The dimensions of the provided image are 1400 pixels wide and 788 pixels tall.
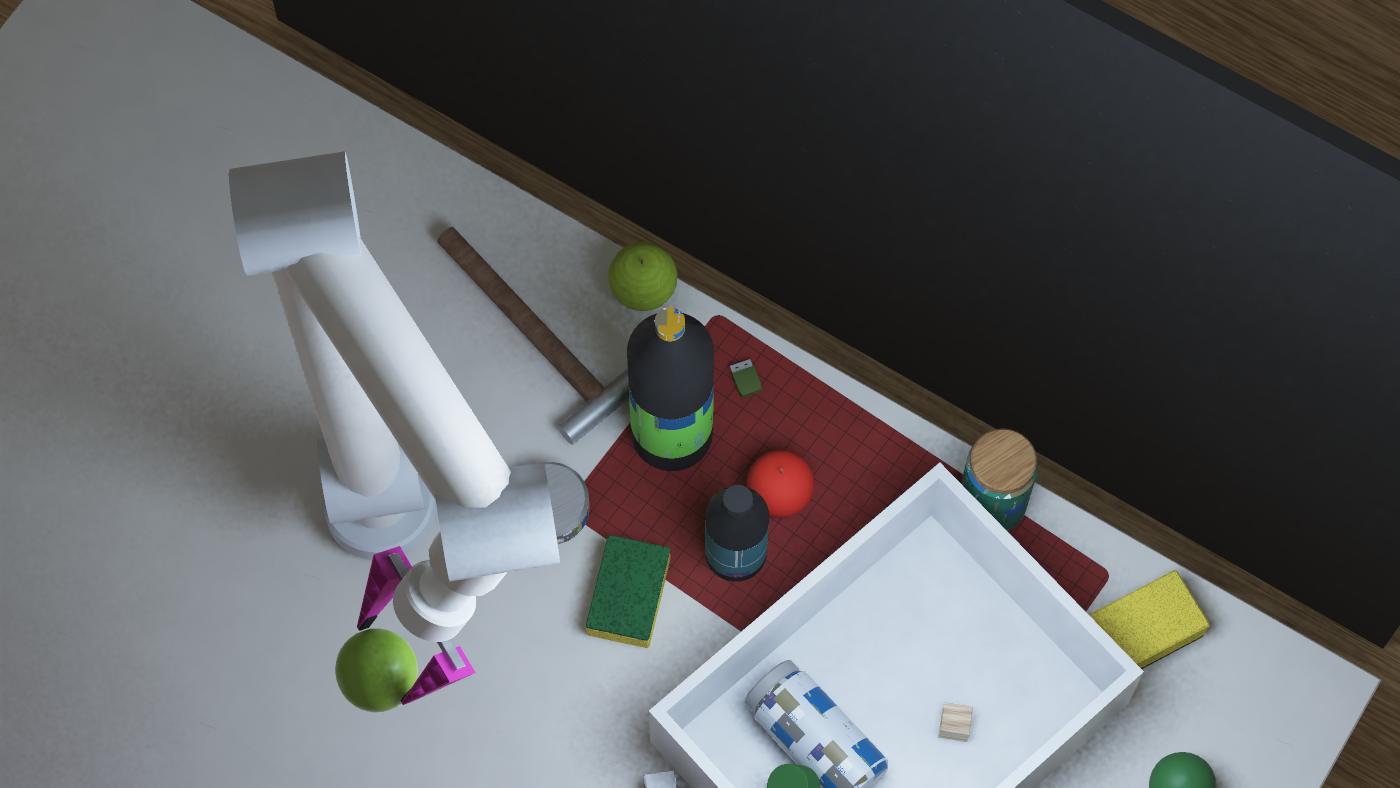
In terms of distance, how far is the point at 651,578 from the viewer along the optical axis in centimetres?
325.2

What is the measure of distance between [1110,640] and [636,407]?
0.539m

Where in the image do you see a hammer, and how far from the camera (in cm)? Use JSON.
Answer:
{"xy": [542, 341], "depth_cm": 336.0}

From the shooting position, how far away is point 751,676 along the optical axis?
127.74 inches

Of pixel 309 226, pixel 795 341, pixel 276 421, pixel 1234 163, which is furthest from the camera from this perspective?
pixel 795 341

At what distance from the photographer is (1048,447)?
4008 mm

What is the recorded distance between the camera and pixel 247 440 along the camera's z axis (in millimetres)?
3344

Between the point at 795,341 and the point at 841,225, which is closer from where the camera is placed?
the point at 841,225

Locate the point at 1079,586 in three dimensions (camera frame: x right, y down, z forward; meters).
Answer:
(0.402, 0.204, 3.284)

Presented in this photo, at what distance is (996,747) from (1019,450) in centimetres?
31.0

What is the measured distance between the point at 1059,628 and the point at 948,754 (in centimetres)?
17.4

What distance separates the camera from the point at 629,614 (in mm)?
3238

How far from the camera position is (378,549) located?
10.707 ft

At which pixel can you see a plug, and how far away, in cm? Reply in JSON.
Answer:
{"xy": [746, 378], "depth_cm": 335.9}

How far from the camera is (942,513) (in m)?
3.273

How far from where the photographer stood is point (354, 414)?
9.705ft

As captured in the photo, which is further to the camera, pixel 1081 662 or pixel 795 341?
pixel 795 341

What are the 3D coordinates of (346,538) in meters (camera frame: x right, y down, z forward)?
(-0.372, 0.152, 3.266)

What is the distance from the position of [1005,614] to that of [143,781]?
3.000 feet
